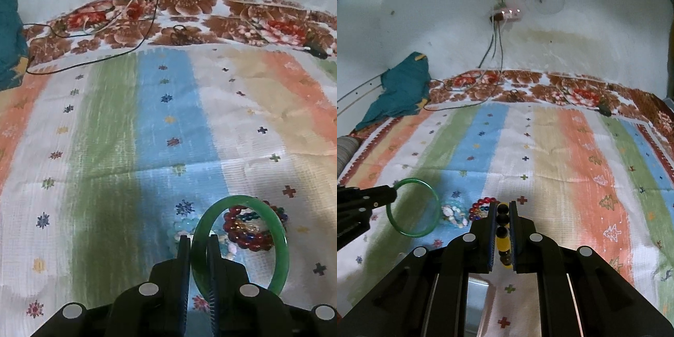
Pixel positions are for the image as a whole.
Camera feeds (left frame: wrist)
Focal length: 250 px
Prompt: How far is the striped cloth near (98, 144) from where the picture was taken in centimeters?
Response: 37.2 cm

Prompt: What is the depth value of the spot at (43, 30) in centimeters?
Response: 67.9 cm

Prompt: Please determine how far apart the spot at (275, 62) and the striped cloth near (98, 144) are. I need it in centimeters.
Response: 47.2 cm

